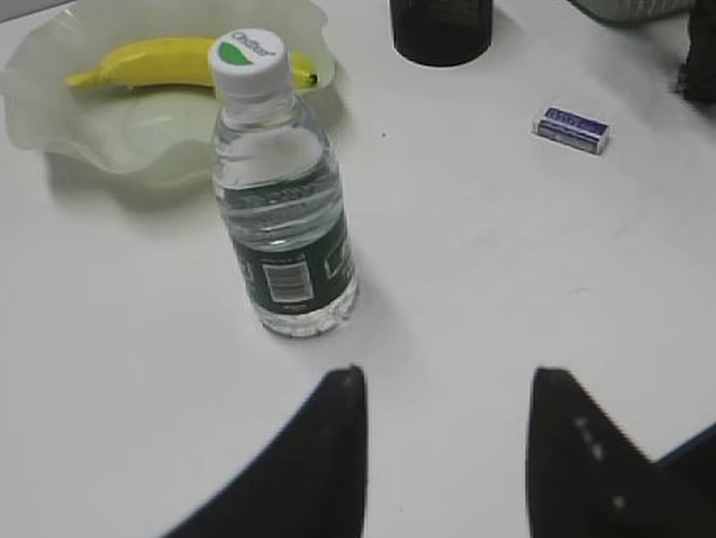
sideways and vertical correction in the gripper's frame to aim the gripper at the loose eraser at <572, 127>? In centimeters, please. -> It's 9 cm to the right and 5 cm down in the gripper's frame.
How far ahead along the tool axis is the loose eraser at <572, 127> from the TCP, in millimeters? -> Roughly 397 mm.
